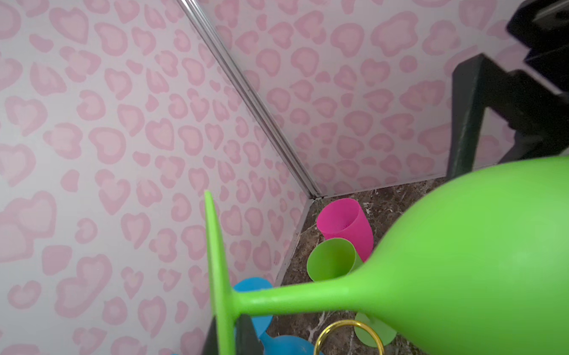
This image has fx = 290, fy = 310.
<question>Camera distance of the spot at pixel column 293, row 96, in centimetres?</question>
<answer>~81.4 cm</answer>
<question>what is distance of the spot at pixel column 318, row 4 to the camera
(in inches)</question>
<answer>~25.8 in</answer>
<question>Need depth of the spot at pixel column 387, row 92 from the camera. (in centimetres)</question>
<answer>~73.7 cm</answer>
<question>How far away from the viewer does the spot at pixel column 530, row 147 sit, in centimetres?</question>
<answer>~18.3 cm</answer>
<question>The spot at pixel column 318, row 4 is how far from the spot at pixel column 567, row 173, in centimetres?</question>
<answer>~67.2 cm</answer>
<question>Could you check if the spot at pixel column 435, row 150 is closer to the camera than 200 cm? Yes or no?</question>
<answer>Yes</answer>
